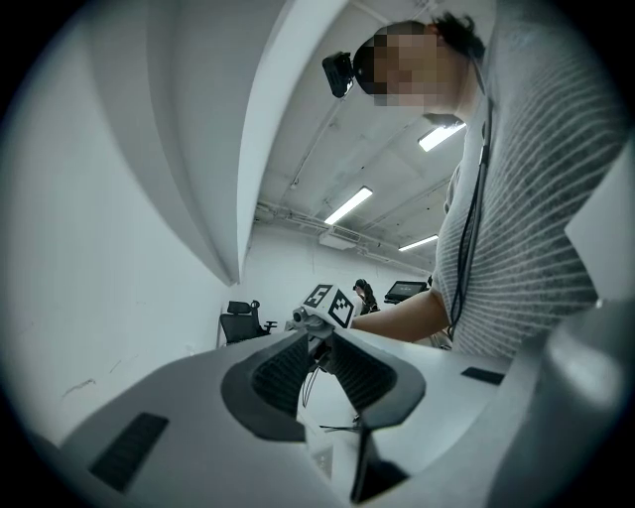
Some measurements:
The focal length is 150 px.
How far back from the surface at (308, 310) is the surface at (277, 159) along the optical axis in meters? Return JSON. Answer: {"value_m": 1.9}
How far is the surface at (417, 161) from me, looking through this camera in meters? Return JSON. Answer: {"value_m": 2.1}
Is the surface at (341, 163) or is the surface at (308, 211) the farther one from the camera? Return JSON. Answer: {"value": "surface at (308, 211)"}
